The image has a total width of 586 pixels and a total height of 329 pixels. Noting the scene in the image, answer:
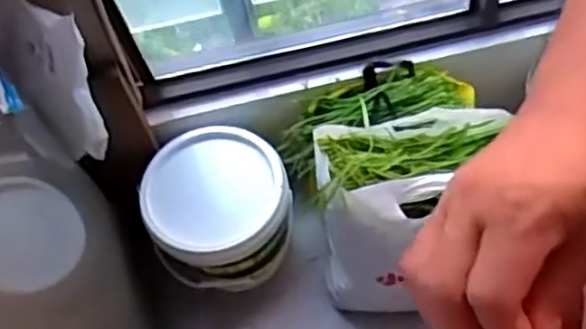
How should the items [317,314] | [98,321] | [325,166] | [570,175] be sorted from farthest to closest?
[317,314] → [98,321] → [325,166] → [570,175]

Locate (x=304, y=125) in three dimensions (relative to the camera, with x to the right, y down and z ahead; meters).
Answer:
(0.022, -0.071, 1.256)

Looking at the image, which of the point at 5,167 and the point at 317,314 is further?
the point at 317,314

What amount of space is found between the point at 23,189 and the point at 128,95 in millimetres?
227

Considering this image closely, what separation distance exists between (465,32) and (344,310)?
59.5 cm

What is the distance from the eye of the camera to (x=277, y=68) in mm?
1314

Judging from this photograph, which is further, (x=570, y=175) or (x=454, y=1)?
(x=454, y=1)

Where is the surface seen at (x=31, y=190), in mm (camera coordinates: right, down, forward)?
(-424, 42, 1206)

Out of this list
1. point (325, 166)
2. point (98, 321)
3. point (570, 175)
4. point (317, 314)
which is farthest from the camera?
point (317, 314)

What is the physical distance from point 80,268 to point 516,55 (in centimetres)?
89.1

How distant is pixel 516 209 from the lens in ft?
0.91

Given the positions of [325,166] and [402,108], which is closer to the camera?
[325,166]

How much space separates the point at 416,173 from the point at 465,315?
80.4 cm

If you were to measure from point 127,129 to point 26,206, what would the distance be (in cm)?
19.9

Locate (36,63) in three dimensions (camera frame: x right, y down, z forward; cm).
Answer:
(-35.2, -14.1, 102.2)

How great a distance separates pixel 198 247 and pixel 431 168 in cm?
41.6

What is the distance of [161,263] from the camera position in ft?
4.34

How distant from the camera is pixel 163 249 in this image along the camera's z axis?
125.1 cm

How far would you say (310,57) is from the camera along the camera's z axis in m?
1.32

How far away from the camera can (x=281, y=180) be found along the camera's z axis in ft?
4.10

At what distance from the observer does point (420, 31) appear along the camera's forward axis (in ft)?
4.32

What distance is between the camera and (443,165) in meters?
1.10

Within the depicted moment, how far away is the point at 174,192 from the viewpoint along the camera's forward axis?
1.25m
